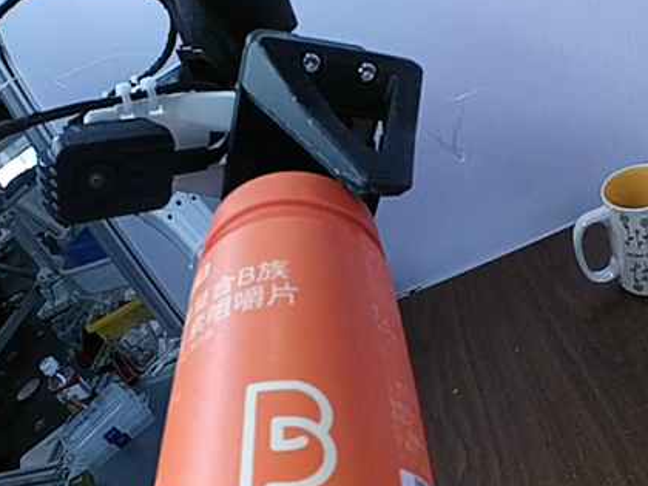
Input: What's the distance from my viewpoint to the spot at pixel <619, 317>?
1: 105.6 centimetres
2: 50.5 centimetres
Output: 2: 50.5 centimetres
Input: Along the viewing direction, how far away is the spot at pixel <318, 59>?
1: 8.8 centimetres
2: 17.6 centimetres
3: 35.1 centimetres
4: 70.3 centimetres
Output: 2: 17.6 centimetres
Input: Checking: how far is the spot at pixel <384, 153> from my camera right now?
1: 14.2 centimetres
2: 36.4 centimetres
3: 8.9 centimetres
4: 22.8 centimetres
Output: 1: 14.2 centimetres
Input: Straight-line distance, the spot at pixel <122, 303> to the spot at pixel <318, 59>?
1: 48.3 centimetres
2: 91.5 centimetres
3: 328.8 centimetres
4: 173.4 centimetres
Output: 2: 91.5 centimetres
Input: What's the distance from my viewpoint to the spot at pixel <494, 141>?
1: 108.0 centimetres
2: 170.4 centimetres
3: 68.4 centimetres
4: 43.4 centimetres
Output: 3: 68.4 centimetres
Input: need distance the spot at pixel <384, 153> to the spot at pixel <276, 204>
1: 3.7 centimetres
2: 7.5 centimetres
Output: 1: 3.7 centimetres
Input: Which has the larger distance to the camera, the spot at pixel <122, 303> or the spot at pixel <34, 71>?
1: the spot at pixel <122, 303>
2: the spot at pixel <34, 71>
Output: 1: the spot at pixel <122, 303>
